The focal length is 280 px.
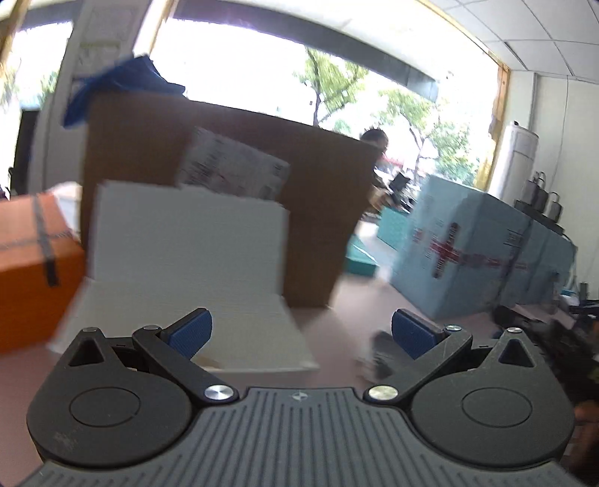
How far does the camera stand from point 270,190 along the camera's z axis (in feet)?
1.196

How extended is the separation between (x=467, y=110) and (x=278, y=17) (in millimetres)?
2775

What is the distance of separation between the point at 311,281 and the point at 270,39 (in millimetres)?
3631

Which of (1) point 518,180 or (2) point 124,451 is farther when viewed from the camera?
(1) point 518,180

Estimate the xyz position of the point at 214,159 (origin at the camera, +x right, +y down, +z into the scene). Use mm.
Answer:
(-107, -105, 326)

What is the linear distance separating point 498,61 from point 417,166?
2.170m

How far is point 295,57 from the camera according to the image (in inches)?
121.68

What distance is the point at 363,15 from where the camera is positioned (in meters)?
2.416

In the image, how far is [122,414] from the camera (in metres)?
0.045

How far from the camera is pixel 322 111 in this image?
138.47 inches

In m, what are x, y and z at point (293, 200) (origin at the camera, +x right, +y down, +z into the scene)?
(-0.009, -0.060, 0.381)

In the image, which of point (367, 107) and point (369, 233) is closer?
point (369, 233)

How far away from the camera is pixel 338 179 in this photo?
0.390 meters

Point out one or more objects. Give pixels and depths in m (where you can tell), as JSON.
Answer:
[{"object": "big brown cardboard box", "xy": [225, 180], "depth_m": 0.340}, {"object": "open white box", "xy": [191, 270], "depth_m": 0.271}, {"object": "large light-blue box", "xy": [479, 255], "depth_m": 0.502}, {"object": "orange box", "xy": [30, 270]}]

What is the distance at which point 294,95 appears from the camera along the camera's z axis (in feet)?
10.931

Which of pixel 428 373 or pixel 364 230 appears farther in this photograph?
pixel 364 230

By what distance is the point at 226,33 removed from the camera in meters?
2.651

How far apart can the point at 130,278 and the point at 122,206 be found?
73 millimetres
